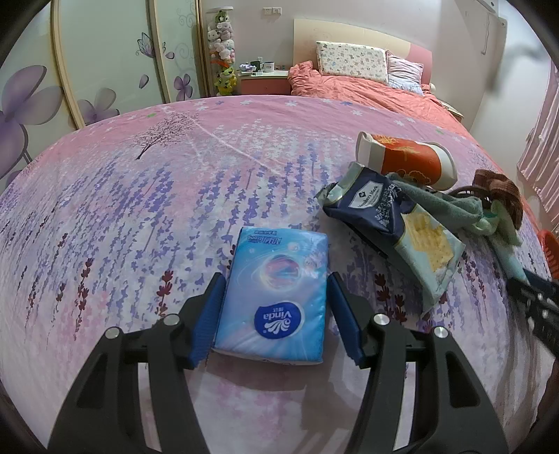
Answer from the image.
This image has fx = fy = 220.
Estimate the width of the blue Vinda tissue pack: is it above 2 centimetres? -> yes
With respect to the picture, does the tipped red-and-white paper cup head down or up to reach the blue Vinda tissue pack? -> down
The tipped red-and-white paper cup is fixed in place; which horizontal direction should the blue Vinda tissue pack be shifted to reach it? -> right
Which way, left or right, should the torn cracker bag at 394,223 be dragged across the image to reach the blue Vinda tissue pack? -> left
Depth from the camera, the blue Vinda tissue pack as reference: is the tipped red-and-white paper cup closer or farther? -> farther
